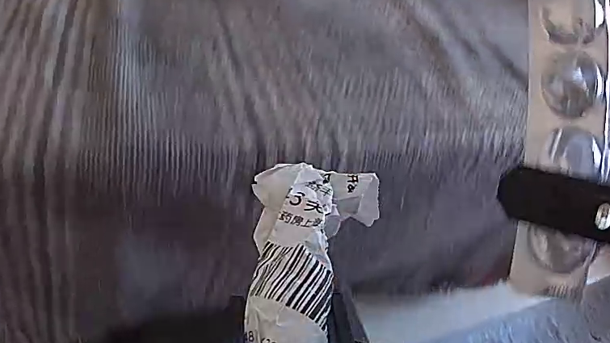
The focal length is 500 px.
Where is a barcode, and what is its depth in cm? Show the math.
Location: (293, 276)
Edges: (258, 261), (330, 295)
Span in pixels = √((330 - 258)² + (295 - 261)²) = 80 px
Actual span ≈ 1.6 cm
Distance from the camera = focal length · actual span / span in pixels = 500 · 1.6 / 80 = 10.0 cm
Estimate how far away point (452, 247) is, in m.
0.333
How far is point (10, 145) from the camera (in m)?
0.169
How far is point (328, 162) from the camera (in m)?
0.214
